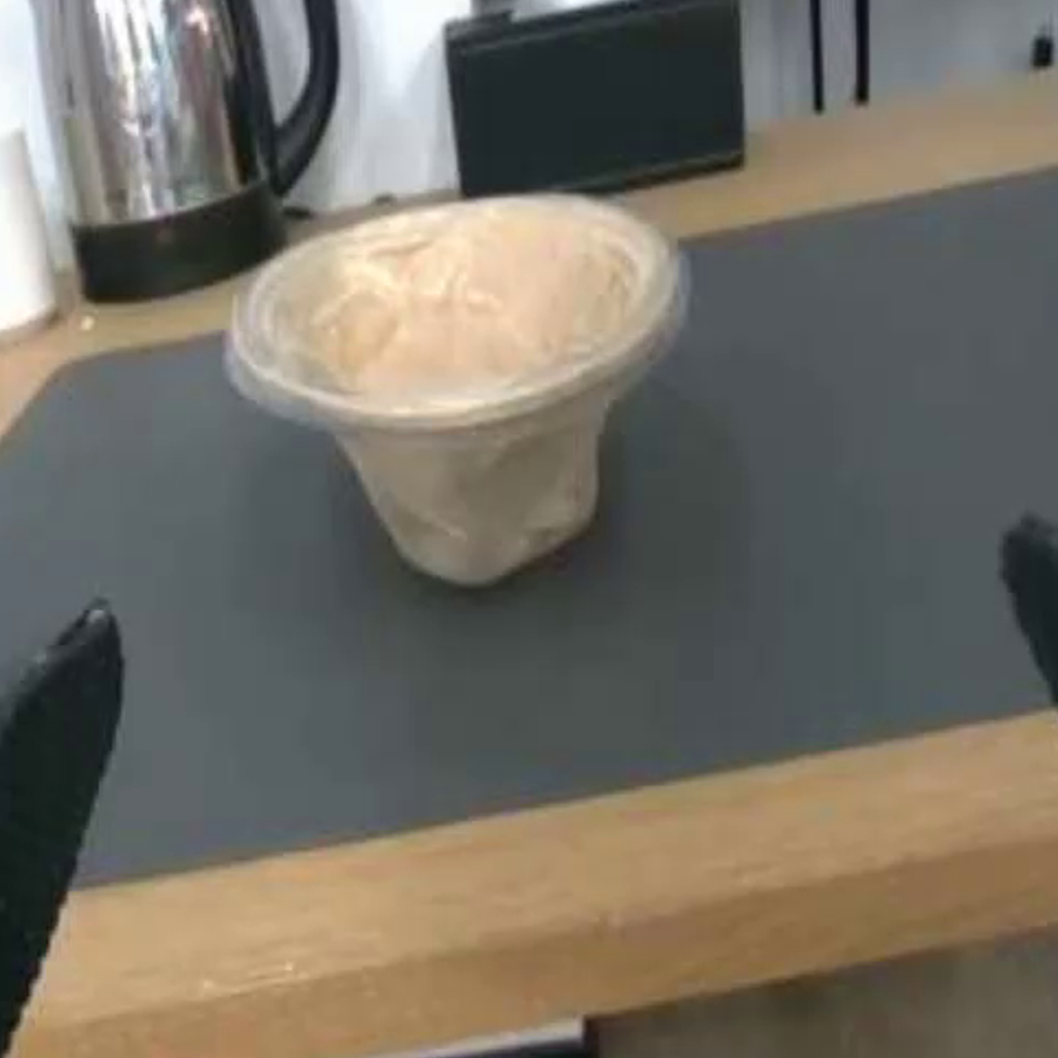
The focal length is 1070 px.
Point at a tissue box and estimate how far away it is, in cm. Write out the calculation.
Location: (611, 95)
Opposite edges: (452, 121), (739, 66)
Size in the image = √((739 - 452)² + (121 - 66)²) = 292 px
Actual size ≈ 19.9 cm
Depth = focal length · actual size / size in the image = 1070 · 19.9 / 292 = 72.9 cm
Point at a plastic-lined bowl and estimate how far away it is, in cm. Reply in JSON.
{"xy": [464, 341], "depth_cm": 43.1}
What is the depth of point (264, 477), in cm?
45.1
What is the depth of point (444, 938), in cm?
22.9
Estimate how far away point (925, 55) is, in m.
2.984
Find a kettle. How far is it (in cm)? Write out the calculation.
Location: (178, 161)
Opposite edges: (41, 62), (337, 25)
Size in the image = √((337 - 41)² + (62 - 25)²) = 298 px
Actual size ≈ 20.2 cm
Depth = focal length · actual size / size in the image = 1070 · 20.2 / 298 = 72.5 cm
